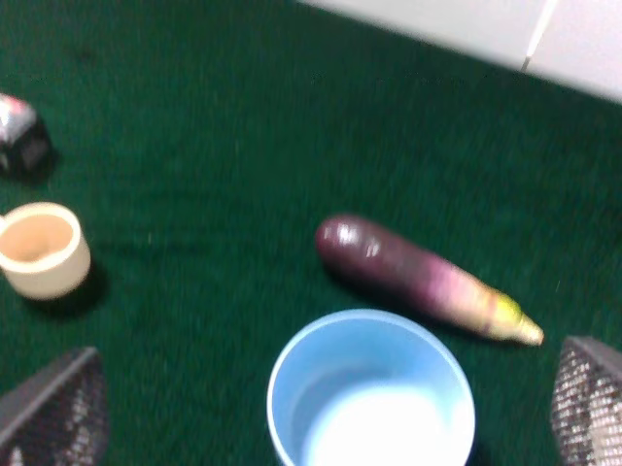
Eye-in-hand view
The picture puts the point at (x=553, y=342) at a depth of forty-two centimetres.
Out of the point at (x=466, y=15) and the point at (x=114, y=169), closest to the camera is the point at (x=114, y=169).
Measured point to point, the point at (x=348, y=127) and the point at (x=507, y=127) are fifteen centimetres apart.
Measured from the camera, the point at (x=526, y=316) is forty-three centimetres away.
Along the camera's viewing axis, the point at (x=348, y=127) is fifty-five centimetres out.
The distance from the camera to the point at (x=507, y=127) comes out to fifty-six centimetres.
